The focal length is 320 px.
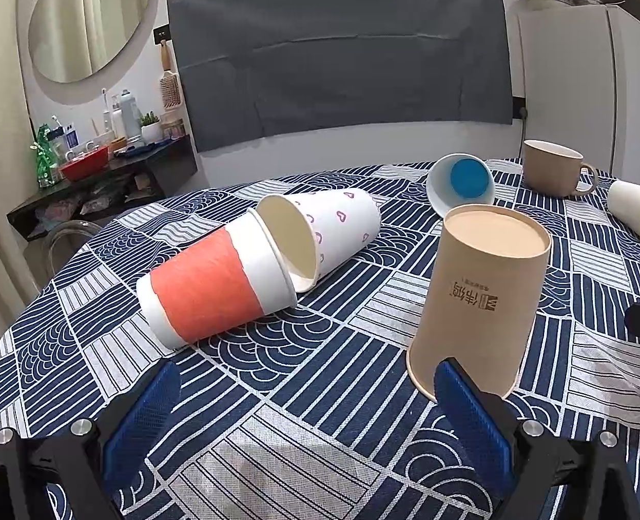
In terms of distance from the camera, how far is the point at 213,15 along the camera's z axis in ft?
2.43

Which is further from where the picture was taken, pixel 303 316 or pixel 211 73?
pixel 211 73

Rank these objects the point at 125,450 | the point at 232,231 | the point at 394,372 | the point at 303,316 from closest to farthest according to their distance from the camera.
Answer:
the point at 125,450, the point at 394,372, the point at 232,231, the point at 303,316

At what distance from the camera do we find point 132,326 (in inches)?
8.66

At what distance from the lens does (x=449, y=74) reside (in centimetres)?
88.5

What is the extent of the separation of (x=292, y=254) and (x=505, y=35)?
124.0cm

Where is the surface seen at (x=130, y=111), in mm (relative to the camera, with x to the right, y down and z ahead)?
(-628, -511, 840)

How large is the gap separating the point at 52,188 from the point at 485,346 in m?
1.16

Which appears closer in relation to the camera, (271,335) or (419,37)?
(271,335)

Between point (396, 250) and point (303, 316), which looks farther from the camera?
point (396, 250)

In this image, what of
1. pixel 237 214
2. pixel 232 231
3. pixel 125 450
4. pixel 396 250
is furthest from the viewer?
pixel 237 214

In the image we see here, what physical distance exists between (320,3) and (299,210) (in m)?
0.95

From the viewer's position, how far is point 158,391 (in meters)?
0.09

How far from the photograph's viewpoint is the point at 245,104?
91.0cm

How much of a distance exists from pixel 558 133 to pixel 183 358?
4.015ft

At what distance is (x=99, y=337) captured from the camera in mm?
210

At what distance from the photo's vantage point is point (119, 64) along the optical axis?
2.518 feet

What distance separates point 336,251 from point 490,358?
0.13 m

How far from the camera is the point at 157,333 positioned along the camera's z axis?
16.9 centimetres

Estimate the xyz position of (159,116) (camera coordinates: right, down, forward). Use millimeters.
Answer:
(-531, -491, 888)

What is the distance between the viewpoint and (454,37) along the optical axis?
0.82 meters

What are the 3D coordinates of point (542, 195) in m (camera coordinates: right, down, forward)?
(0.328, -0.098, 0.374)

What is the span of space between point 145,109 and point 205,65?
255 mm
